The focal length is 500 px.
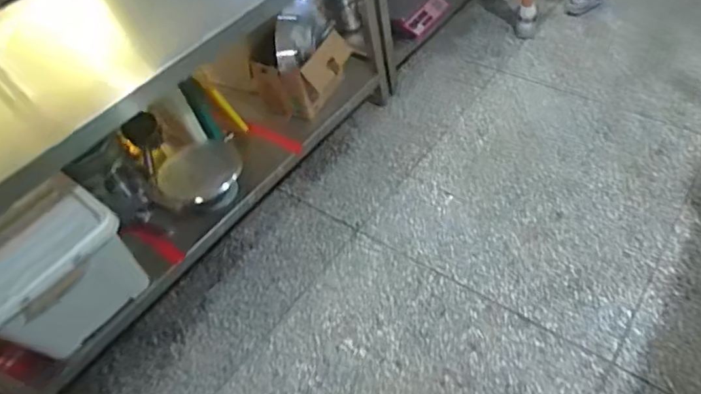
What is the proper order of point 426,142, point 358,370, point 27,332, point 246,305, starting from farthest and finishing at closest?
point 426,142 → point 246,305 → point 358,370 → point 27,332

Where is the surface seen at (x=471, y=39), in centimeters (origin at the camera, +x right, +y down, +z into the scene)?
(60.0, -77.4, 242.2)

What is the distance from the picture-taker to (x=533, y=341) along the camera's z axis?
147.3 cm

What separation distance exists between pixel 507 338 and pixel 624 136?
1.002 meters

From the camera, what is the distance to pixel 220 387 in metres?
1.574

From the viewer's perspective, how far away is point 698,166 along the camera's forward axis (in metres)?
1.718

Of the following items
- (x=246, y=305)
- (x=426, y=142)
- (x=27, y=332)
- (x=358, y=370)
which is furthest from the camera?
(x=426, y=142)

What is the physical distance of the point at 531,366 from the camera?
142.7 cm

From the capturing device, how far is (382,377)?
1.509 metres

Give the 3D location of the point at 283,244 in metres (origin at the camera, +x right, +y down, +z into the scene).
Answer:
(-0.234, 0.176, 1.884)

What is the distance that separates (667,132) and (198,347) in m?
1.892

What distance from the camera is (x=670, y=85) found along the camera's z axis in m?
2.006

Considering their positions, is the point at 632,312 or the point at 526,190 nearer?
the point at 632,312

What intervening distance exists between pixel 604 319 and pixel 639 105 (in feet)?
3.312

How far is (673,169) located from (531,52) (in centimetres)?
88.8

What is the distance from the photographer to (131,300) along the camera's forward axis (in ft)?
5.164

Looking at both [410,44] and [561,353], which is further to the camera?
[410,44]

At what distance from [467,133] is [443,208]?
0.396 metres

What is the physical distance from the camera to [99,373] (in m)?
1.645

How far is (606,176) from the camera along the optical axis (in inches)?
70.52

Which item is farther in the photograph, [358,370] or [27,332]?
[358,370]

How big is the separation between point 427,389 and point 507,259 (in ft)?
1.699

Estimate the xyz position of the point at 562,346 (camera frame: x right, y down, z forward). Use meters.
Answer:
(0.647, 0.457, 1.446)
